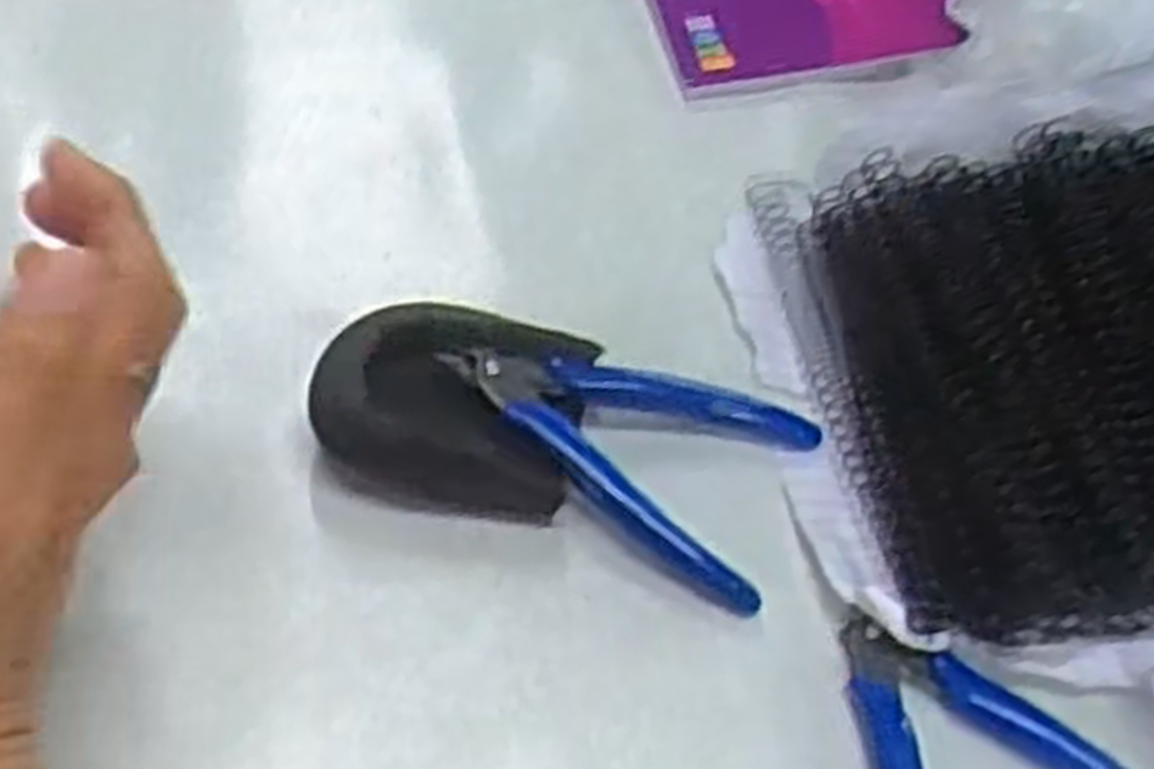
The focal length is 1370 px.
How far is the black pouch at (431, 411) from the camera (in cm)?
43.2
